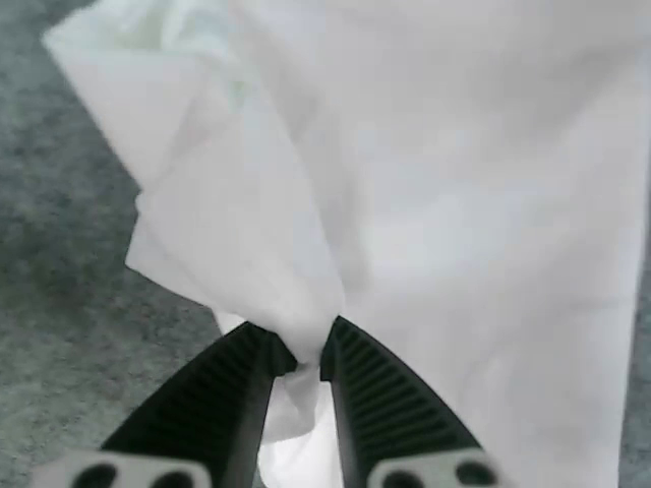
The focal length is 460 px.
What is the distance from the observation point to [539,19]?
4.42 inches

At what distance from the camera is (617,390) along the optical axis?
16.4 centimetres

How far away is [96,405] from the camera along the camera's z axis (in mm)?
170

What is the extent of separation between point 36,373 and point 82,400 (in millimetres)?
19

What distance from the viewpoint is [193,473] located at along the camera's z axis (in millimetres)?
71

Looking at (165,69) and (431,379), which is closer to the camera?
(165,69)

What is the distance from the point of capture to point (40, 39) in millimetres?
115

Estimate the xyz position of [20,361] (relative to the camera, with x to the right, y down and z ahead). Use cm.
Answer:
(-11.1, 4.1, 16.1)

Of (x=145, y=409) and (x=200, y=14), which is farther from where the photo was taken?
(x=200, y=14)

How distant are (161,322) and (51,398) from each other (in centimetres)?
5.7

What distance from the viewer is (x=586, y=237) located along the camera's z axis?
0.14 metres

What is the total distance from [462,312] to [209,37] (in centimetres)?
10.9

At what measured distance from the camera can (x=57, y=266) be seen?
0.473 ft

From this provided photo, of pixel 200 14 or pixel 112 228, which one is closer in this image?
pixel 200 14

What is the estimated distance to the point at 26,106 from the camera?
122 mm

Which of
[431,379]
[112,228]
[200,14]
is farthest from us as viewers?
[431,379]

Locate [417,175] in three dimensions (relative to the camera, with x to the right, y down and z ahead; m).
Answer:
(0.023, -0.020, 0.130)

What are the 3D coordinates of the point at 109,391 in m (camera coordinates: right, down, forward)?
(-0.082, 0.053, 0.167)

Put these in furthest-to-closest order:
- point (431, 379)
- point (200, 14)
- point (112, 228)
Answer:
point (431, 379) → point (112, 228) → point (200, 14)

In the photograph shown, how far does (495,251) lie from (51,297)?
5.59 inches

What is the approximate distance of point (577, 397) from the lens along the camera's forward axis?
165 mm

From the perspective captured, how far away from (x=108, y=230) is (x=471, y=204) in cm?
10.8

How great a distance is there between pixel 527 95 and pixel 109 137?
4.38 inches
